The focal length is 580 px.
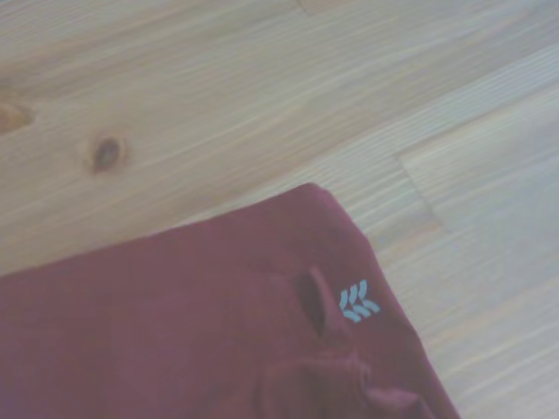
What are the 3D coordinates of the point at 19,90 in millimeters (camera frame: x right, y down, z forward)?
(-128, -59, 289)

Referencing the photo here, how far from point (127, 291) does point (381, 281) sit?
0.106 m

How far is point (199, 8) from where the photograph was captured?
31.5 centimetres

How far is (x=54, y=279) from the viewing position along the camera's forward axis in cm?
24.4

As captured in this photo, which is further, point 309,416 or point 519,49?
point 519,49

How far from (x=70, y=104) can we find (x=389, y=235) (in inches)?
6.53

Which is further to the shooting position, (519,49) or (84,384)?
(519,49)

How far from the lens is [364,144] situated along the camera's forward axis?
0.279 m

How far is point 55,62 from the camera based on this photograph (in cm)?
29.6

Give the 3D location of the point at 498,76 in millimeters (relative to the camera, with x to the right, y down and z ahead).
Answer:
(111, -67, 298)

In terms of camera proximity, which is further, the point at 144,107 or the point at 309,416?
the point at 144,107

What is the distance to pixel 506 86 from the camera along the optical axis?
29.6 centimetres

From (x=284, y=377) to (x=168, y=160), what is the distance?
11.4 centimetres

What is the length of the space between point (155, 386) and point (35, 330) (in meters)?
0.055

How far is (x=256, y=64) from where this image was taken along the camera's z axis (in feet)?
0.981

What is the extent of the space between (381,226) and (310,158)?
4.7 centimetres

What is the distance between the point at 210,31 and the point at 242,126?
6.2 centimetres

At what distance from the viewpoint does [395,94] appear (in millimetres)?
292

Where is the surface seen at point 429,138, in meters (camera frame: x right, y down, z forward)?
(0.072, -0.034, 0.282)

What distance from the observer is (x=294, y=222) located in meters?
0.256

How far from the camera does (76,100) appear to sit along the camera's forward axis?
28.7 centimetres
